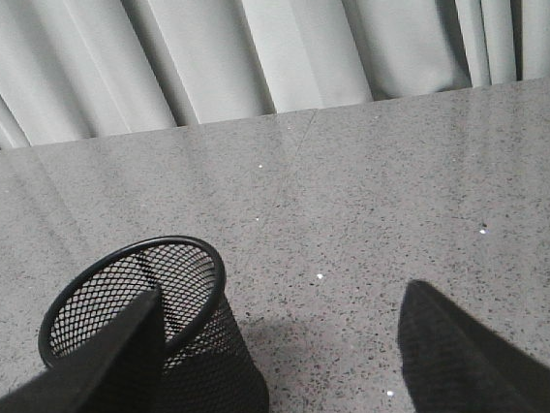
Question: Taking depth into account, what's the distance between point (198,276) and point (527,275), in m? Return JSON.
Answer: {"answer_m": 0.207}

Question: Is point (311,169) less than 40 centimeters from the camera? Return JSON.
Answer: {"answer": false}

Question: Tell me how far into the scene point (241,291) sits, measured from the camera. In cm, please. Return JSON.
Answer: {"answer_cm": 36.6}

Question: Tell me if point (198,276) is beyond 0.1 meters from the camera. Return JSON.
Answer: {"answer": true}

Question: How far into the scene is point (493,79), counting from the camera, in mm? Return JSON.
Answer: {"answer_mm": 557}

